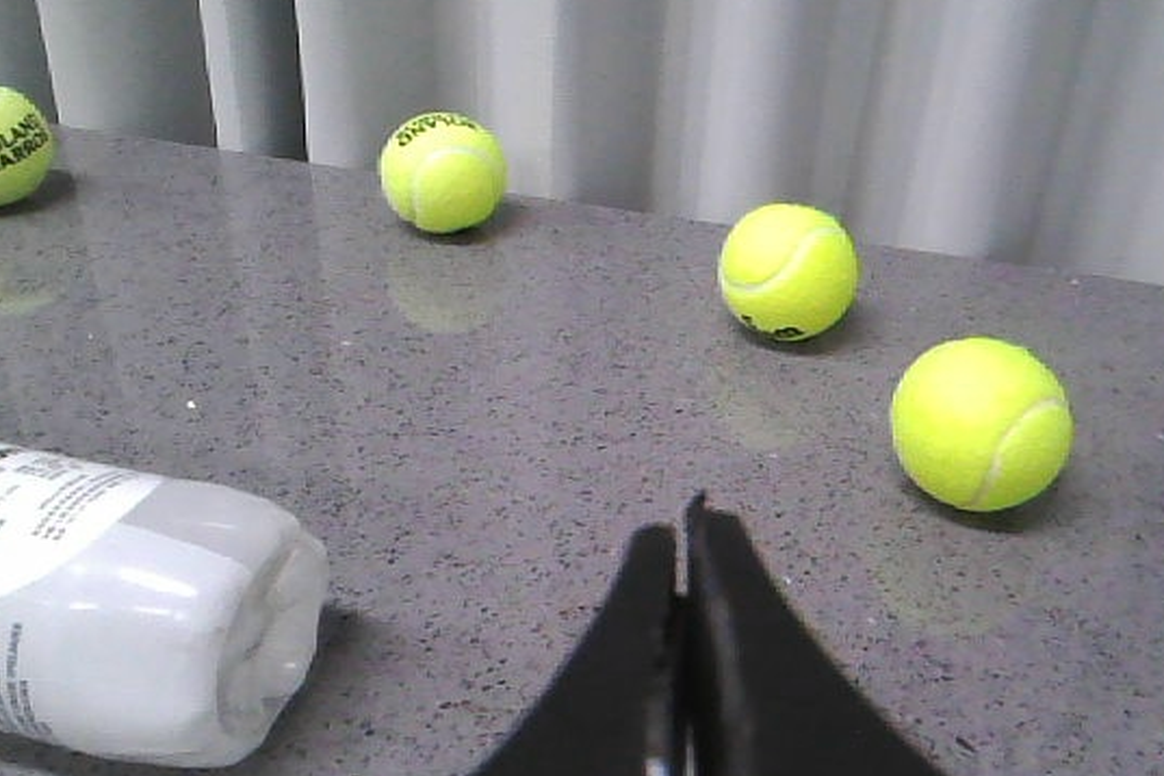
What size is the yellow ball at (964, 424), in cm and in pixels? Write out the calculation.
Physical size: about 6.5 cm
Edge pixels: (891, 424), (1071, 424)
Size in the image = 1071 - 891 = 180 px
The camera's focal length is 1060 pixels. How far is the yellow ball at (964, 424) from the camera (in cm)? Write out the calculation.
Distance = focal length * physical size / size in the image = 1060 * 6.5 / 180 = 38.3 cm
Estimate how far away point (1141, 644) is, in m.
0.367
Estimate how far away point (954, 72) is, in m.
0.604
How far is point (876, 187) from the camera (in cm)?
65.8
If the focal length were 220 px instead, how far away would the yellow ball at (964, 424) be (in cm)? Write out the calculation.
Distance = focal length * physical size / size in the image = 220 * 6.5 / 180 = 7.9 cm
